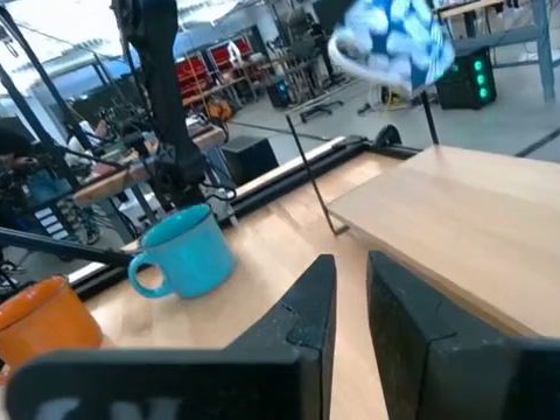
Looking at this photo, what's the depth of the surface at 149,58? Roughly 57.0 centimeters
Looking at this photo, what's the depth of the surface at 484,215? Roughly 35.7 centimeters
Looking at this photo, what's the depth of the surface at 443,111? Roughly 367.6 centimeters
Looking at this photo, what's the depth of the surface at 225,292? Roughly 51.9 centimeters
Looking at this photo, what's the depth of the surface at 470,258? Roughly 31.3 centimeters
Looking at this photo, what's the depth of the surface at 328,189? Roughly 69.0 centimeters
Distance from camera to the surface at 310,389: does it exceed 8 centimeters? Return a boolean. False
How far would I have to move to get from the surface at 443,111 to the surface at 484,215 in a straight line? Roughly 375.7 centimeters
